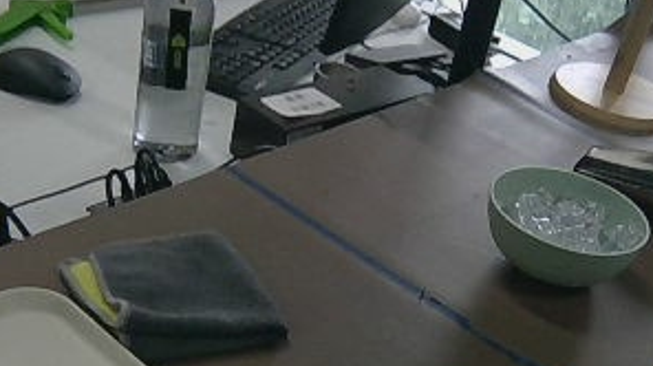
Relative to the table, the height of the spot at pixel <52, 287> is 0.0 centimetres.
